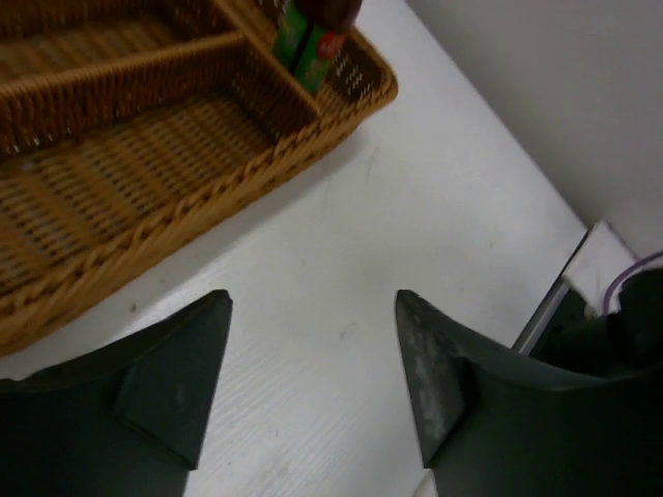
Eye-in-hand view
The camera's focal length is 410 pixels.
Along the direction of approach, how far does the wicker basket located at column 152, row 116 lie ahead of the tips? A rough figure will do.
7 inches
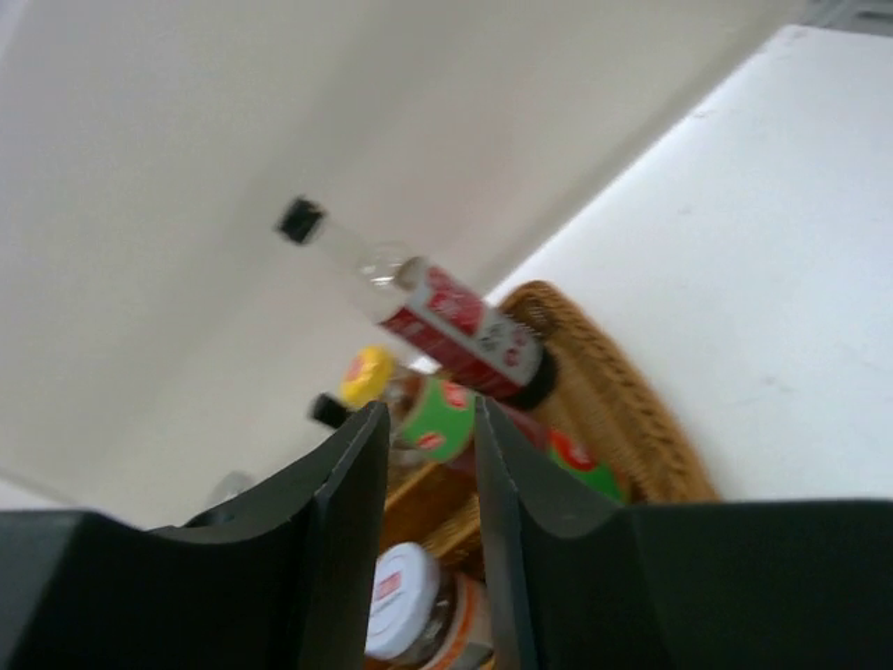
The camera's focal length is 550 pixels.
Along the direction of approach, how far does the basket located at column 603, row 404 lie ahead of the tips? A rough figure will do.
6 inches
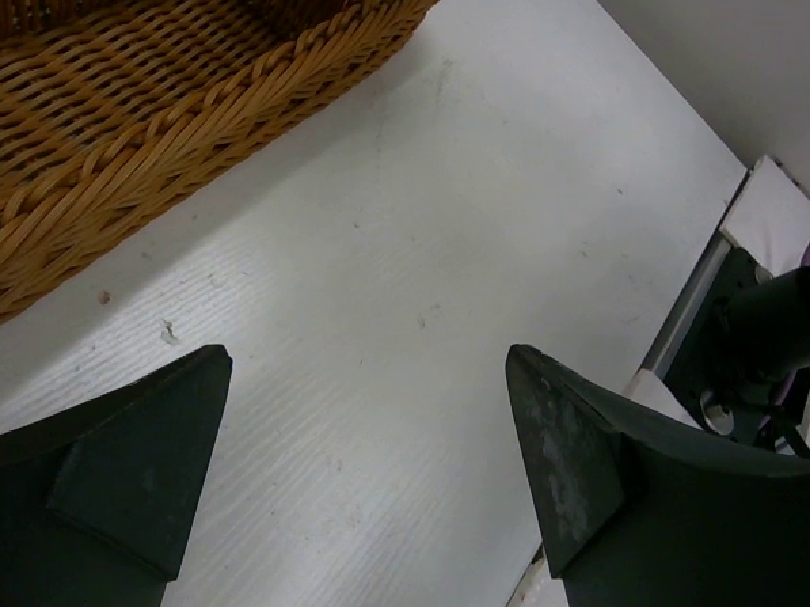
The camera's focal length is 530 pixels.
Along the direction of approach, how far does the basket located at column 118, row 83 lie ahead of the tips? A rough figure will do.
6 inches
